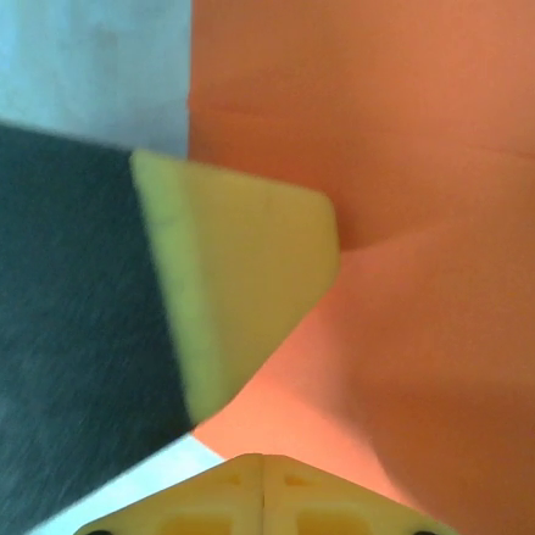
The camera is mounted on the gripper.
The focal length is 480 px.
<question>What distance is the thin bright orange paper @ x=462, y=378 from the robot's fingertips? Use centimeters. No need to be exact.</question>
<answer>4 centimetres.</answer>
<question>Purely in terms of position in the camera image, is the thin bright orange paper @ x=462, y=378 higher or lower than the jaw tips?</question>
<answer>Higher.</answer>
